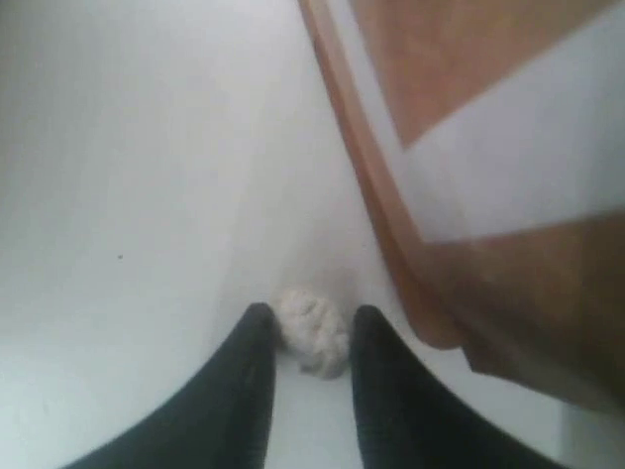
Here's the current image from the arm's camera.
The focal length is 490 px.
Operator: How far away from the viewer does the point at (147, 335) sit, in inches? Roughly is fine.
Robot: Its depth is about 5 inches.
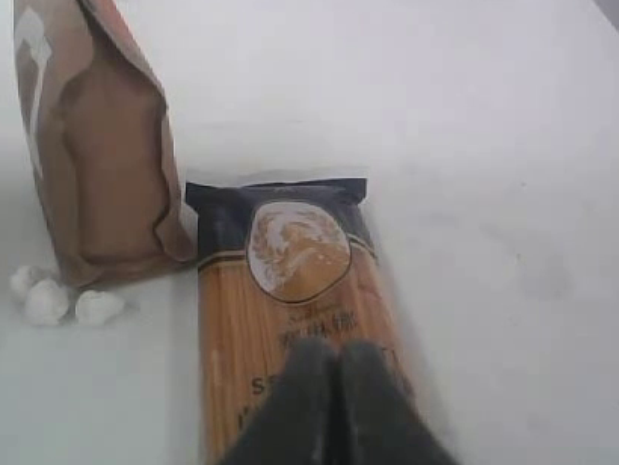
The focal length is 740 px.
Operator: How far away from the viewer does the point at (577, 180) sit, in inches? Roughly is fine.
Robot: Its depth is about 18 inches.
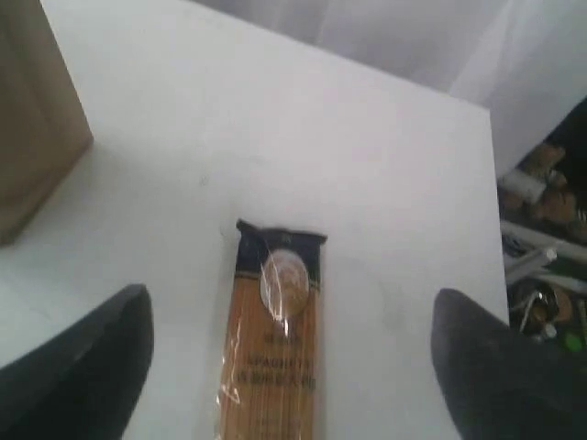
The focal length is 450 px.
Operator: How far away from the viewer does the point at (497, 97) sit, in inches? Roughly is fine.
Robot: Its depth is about 31 inches.
